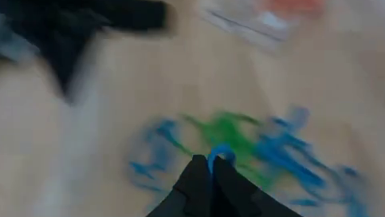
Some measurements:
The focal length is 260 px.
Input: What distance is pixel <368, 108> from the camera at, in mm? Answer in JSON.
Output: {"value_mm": 310}
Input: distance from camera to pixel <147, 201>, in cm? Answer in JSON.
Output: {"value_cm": 28.5}
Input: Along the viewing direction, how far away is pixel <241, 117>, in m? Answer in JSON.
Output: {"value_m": 0.331}
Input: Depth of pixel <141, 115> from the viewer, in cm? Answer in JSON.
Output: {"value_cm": 36.0}
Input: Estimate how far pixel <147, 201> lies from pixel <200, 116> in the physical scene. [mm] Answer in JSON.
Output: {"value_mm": 126}
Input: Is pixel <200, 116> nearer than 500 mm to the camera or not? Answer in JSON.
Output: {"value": true}
